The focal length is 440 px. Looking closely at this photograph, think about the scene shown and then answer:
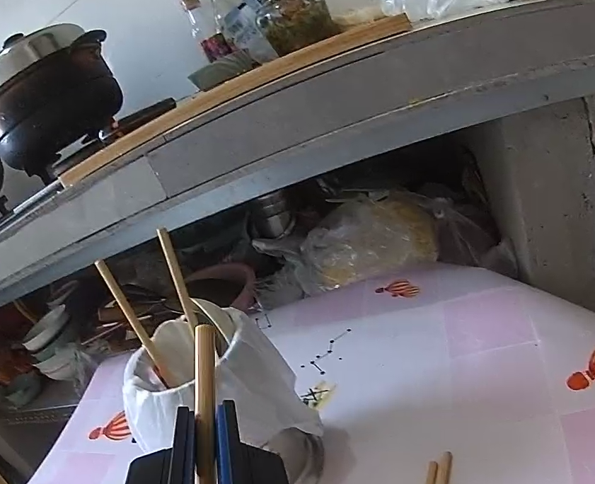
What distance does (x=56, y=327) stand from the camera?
2.920 ft

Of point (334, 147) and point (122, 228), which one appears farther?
point (122, 228)

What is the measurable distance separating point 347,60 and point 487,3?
0.229 meters

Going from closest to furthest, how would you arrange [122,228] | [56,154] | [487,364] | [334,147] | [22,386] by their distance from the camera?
[487,364] < [334,147] < [122,228] < [56,154] < [22,386]

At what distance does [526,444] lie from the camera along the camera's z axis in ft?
0.972

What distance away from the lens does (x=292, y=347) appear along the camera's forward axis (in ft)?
1.770

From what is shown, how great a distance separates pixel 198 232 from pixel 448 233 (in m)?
0.550

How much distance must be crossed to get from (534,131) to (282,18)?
0.440 m

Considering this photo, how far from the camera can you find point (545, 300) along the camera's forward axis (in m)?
0.442

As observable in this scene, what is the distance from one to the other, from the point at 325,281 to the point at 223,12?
59.1cm

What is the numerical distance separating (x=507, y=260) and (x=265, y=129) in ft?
1.297

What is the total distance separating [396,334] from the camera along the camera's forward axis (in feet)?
1.600

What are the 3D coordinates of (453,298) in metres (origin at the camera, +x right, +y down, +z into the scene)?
(0.191, 0.062, 0.502)

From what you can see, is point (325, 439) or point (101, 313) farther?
point (101, 313)

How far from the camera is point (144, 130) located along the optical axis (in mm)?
446

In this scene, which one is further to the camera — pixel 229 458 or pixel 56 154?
pixel 56 154

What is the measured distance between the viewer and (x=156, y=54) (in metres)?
0.930

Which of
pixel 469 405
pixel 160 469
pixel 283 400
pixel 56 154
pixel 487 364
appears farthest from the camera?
pixel 56 154

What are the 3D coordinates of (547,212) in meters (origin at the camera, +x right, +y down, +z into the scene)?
(0.306, -0.047, 0.467)

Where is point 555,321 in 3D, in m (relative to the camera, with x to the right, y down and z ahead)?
(0.281, 0.070, 0.403)

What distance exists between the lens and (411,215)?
0.650 meters

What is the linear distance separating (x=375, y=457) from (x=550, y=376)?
18.4cm

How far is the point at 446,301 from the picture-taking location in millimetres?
503
